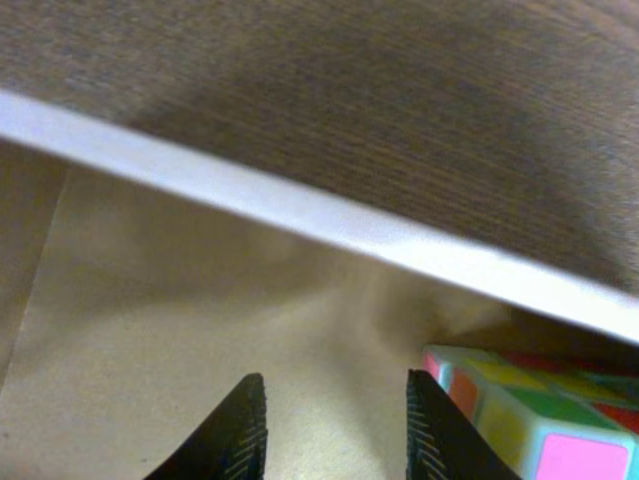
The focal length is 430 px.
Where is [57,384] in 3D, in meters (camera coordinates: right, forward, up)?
(-0.077, 0.128, -0.043)

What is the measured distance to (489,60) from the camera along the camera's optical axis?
0.420 feet

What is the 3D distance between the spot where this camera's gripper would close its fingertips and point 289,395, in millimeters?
38

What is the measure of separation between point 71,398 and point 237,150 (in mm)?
89

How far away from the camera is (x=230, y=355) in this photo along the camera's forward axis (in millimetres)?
129

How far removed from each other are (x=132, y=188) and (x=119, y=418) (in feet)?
0.225

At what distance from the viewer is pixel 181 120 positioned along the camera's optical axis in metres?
0.127

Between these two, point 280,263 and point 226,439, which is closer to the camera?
point 226,439

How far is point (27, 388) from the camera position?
126 mm

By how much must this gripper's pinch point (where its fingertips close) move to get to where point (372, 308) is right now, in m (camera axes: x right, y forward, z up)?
(0.015, 0.034, 0.014)

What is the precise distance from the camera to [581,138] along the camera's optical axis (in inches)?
5.08

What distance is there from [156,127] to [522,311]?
12.3 cm

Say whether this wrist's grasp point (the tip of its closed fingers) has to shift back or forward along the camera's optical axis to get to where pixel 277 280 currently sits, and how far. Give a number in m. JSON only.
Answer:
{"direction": "forward", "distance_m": 0.033}

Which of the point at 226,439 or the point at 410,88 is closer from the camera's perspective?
the point at 226,439

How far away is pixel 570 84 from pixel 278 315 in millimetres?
112

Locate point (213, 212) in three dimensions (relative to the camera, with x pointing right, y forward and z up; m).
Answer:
(-0.031, 0.127, 0.008)

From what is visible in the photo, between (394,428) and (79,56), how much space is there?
14.5 cm

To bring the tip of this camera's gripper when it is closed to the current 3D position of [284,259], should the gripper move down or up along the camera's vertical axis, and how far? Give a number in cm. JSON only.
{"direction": "up", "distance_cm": 2.9}

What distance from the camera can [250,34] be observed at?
12.7 cm

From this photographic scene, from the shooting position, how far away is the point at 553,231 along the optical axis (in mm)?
130

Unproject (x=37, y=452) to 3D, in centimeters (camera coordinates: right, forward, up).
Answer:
(-8.4, 12.9, -6.3)

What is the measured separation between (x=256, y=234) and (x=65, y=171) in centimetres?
5.6

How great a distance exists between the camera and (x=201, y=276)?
12.8 centimetres

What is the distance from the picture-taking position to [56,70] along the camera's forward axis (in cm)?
12.7
